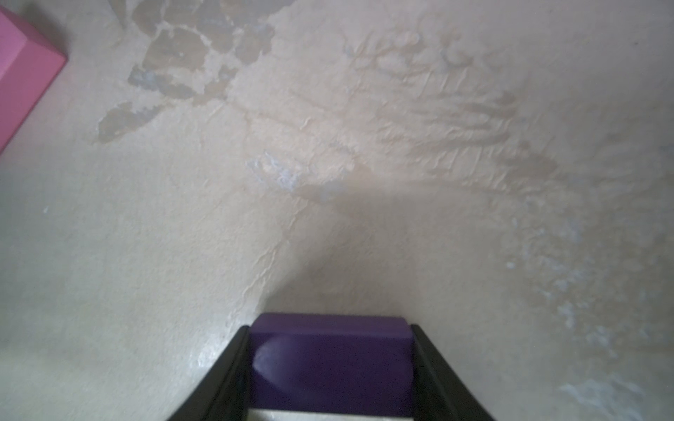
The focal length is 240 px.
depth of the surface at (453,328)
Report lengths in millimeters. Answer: 99 mm
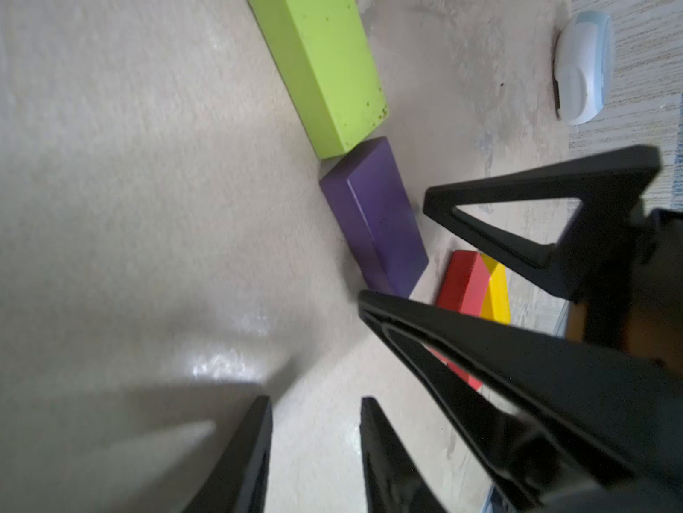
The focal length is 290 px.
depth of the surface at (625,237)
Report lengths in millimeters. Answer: 124 mm
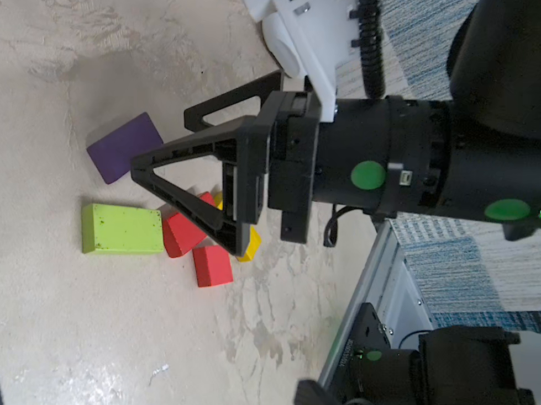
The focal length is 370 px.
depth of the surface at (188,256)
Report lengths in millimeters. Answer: 294 mm
